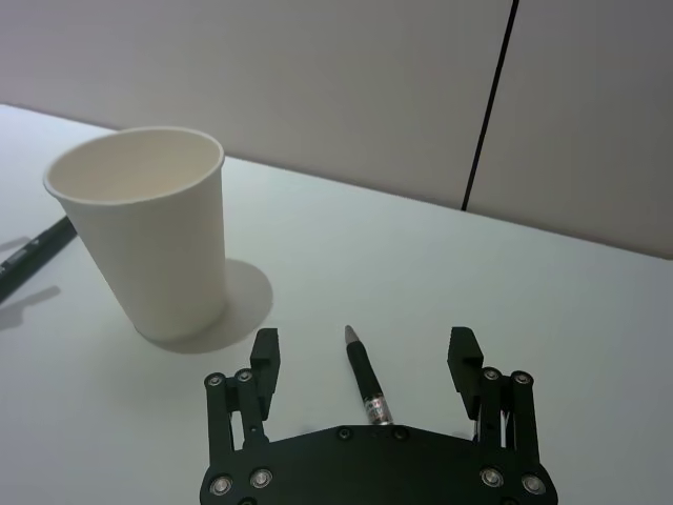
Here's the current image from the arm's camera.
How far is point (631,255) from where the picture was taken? 36.2 centimeters
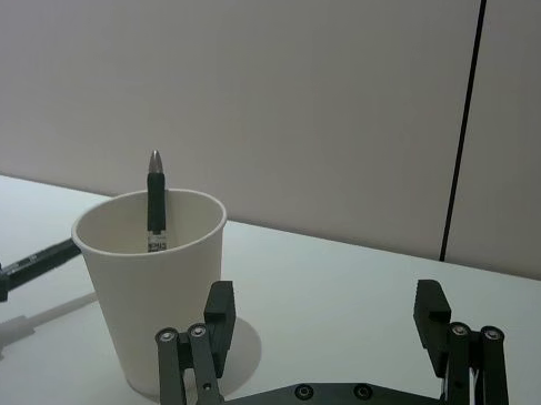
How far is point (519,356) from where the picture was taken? 30.6 centimeters
